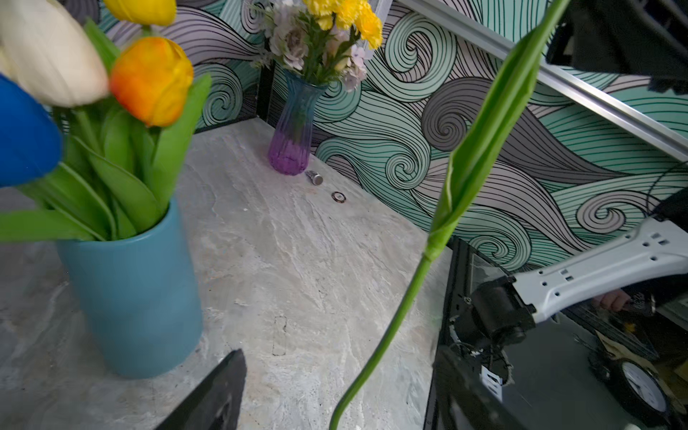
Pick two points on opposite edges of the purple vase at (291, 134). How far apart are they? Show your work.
Actual size ≈ 22.2 cm
Endpoints: (282, 173), (304, 81)
Size in pixels = √((304 − 282)² + (173 − 81)²) = 95 px
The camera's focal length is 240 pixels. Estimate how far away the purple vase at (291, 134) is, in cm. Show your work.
Distance = focal length × actual size / size in pixels = 240 × 22.2 / 95 = 56.1 cm
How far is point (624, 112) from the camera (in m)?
0.447
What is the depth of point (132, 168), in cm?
16.6
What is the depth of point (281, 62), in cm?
44.4
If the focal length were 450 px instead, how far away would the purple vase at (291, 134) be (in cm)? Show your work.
Distance = focal length × actual size / size in pixels = 450 × 22.2 / 95 = 105.2 cm
